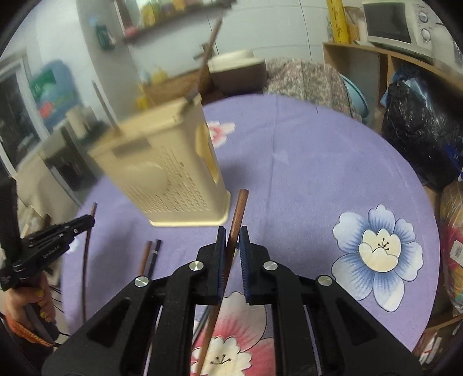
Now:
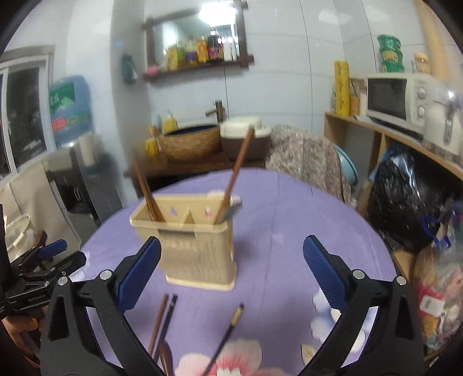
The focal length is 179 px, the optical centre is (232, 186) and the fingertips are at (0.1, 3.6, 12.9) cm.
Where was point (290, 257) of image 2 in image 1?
[299, 177]
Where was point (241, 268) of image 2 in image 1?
[235, 196]
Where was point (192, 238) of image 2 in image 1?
[149, 148]
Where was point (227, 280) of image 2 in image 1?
[216, 212]
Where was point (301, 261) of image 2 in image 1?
[314, 180]
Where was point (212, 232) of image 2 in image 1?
[164, 128]
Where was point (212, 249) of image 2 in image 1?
[176, 159]
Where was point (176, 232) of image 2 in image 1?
[131, 145]
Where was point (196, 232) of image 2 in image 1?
[148, 136]
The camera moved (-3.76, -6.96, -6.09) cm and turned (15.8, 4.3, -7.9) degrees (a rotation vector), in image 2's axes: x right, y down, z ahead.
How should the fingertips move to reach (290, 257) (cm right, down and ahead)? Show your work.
Same point in image 1: (299, 177)
Lens distortion: too large to triangulate
Depth by eye ≈ 32.1 cm
Right of the camera ≈ 11.7 cm
Down from the camera ≈ 14.2 cm
Offset = (right, down, depth) - fingertips = (11.7, 14.2, 32.1) - (0.1, 3.6, 12.9) = (11.6, 10.6, 19.2) cm
Between the fingers? no
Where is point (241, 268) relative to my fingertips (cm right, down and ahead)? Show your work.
Same point in image 1: (235, 196)
Lens distortion: small
Corrected for the turn = (235, 196) rotated by (-15.8, -4.3, 7.9) degrees = (216, 247)
Parallax in x = 216 - 241 = -25 px
Pixels from centre = 216 - 232 = -16 px
Depth = (focal length · move right - pixels from centre · move ahead) / parallax = (179 · (-3.76) - (-16) · (-6.09)) / (-25) = (-673.04 - 97.44) / (-25) = -770.48 / (-25) = 30.8 cm
Right of the camera ≈ 1.7 cm
Down from the camera ≈ 15.2 cm
Offset = (right, down, depth) - fingertips = (1.7, 15.2, 30.8) - (0.1, 3.6, 12.9) = (1.6, 11.6, 17.9) cm
Between the fingers? no
